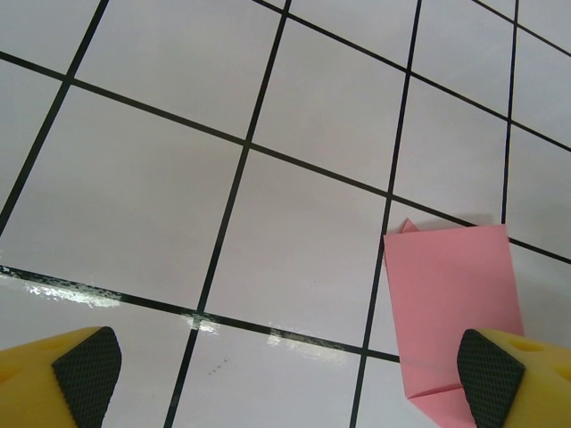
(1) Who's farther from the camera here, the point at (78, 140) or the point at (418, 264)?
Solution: the point at (418, 264)
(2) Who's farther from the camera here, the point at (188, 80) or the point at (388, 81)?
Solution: the point at (388, 81)
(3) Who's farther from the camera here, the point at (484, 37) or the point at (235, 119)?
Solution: the point at (484, 37)
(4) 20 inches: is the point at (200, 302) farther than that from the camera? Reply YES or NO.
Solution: NO
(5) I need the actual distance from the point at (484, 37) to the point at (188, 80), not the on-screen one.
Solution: 10.0 inches
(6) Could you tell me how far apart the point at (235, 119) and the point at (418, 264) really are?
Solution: 5.9 inches
